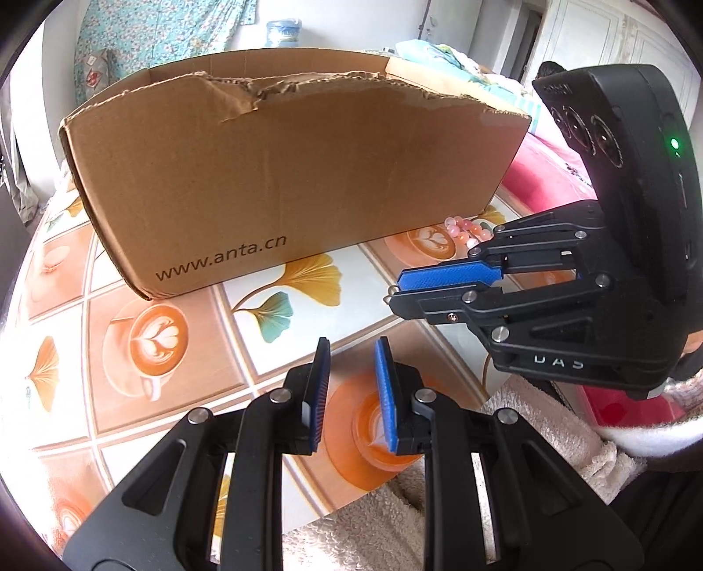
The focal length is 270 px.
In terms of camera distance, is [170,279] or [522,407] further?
[522,407]

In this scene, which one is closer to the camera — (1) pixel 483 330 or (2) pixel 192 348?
(1) pixel 483 330

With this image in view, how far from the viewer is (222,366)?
4.59 inches

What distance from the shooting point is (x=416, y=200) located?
178mm

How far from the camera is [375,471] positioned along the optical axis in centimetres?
9.8

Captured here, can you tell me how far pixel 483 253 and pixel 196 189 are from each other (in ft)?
0.472

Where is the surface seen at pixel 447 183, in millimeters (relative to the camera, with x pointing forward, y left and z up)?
(179, -69, 70)

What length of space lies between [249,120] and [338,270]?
0.105m

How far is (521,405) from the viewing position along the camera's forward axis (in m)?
0.166

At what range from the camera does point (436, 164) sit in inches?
6.19

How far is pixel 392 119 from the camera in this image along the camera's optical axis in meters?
0.115

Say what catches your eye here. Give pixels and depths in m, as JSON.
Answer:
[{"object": "table", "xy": [154, 343], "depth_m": 0.114}, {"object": "pink cushion", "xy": [545, 176], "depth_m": 0.312}, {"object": "fluffy beige sleeve", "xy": [549, 431], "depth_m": 0.144}, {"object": "large torn cardboard box", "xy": [286, 176], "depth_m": 0.115}]

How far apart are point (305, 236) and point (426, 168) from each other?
87mm

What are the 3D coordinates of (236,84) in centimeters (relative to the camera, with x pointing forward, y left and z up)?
(6.9, 4.1, 6.8)

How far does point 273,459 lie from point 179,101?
0.114 m

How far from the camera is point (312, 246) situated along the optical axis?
0.537 feet

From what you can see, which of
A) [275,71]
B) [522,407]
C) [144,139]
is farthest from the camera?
[275,71]

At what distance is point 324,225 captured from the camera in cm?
15.5
